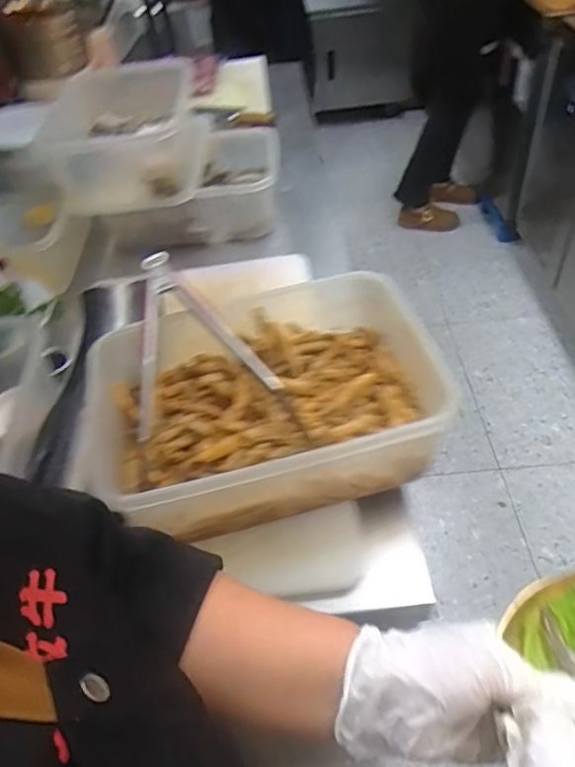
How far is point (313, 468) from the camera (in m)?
0.580
